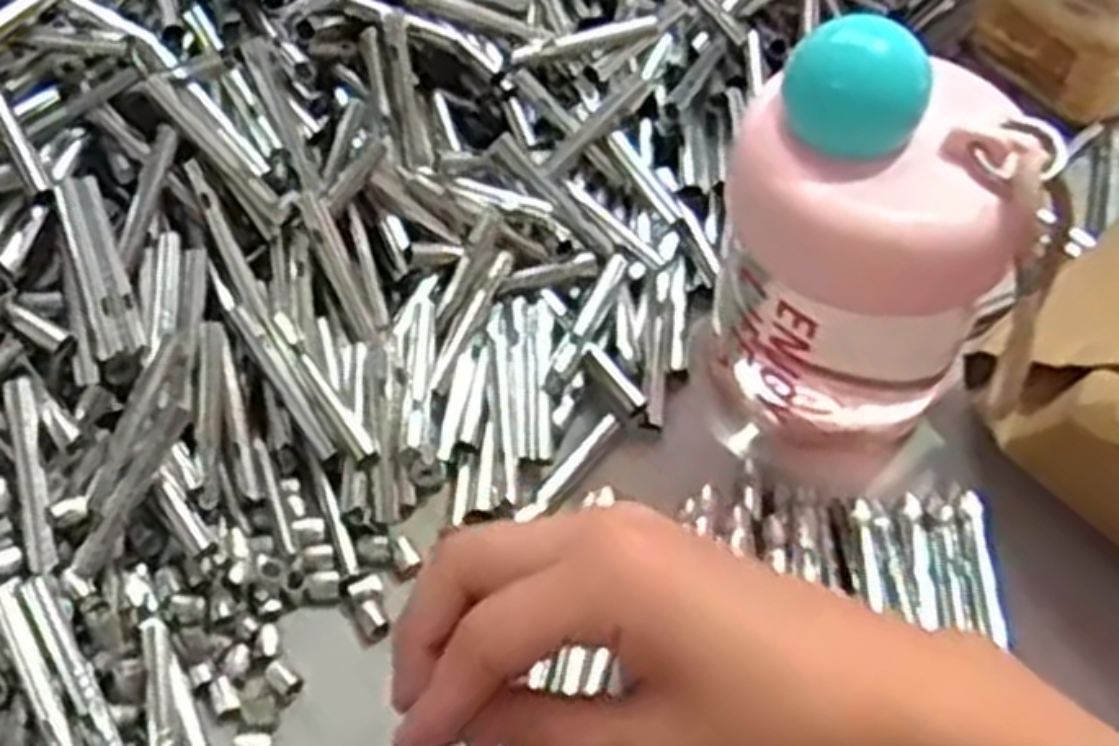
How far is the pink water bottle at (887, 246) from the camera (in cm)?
40.4
